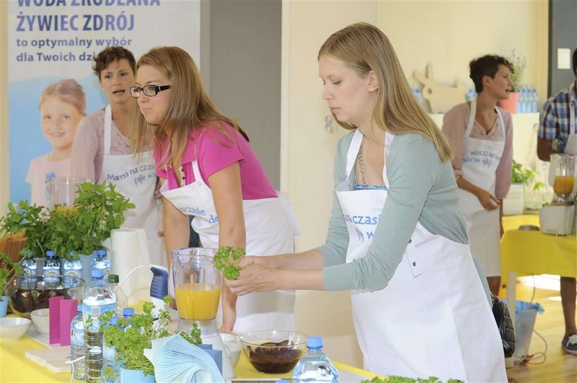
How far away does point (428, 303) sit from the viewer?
6.95 ft

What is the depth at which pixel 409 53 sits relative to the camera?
4793mm

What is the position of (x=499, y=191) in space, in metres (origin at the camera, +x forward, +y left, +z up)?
(4.96, -1.28, 0.00)

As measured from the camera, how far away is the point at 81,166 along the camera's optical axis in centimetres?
414

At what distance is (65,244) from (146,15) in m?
1.89

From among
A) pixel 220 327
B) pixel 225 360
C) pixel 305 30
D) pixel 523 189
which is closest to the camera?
pixel 225 360

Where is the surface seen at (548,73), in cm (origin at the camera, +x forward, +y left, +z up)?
(479, -153, 69)

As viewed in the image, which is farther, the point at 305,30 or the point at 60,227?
the point at 305,30

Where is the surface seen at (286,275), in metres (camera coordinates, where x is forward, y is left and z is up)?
(2.01, 0.00, -0.21)

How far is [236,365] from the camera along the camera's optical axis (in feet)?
6.48

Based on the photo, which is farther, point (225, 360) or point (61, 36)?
point (61, 36)

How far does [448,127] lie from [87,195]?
264cm

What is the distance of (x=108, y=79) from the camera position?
13.9ft

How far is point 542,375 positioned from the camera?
4.49 m

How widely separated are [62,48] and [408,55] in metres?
1.96

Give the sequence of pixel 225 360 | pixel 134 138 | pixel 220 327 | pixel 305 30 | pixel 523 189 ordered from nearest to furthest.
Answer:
1. pixel 225 360
2. pixel 220 327
3. pixel 134 138
4. pixel 305 30
5. pixel 523 189

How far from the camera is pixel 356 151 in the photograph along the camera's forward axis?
7.38 feet

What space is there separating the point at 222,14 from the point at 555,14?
1.96m

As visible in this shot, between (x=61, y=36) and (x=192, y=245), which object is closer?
(x=192, y=245)

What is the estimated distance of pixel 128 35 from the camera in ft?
14.1

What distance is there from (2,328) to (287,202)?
1258mm

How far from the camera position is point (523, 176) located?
16.1 ft

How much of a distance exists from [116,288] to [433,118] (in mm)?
3093
